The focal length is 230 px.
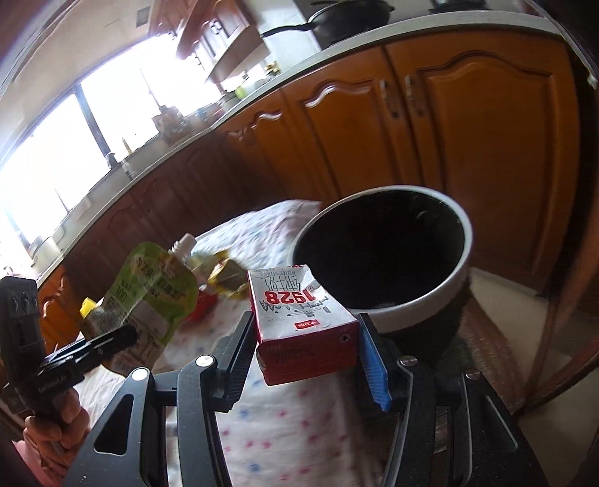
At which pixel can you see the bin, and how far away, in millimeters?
(430, 296), 151 millimeters

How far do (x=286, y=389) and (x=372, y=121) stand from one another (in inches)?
26.03

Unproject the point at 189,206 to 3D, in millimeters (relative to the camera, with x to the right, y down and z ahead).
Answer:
(-801, -355, 1446)

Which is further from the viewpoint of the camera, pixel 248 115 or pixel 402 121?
pixel 248 115

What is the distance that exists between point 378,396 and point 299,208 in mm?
397

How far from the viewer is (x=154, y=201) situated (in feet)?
4.213

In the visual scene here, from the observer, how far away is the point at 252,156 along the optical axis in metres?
1.221

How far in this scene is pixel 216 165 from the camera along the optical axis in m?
1.464

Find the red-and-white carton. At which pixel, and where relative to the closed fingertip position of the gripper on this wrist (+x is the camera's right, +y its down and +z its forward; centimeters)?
(299, 315), offset (-0.3, -0.7, -1.5)

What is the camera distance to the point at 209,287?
311 millimetres

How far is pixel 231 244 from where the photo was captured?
1.345ft

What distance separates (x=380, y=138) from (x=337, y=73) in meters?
0.232

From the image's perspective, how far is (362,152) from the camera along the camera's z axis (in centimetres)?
67.1

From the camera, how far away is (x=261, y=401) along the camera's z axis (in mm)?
167

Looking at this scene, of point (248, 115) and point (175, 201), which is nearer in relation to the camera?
point (248, 115)

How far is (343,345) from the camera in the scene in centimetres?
10.4

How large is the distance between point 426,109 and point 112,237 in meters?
1.762

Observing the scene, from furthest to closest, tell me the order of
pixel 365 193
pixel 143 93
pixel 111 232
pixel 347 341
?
pixel 143 93
pixel 111 232
pixel 365 193
pixel 347 341

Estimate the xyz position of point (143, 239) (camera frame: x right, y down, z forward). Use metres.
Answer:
(-1.099, -0.117, 1.307)
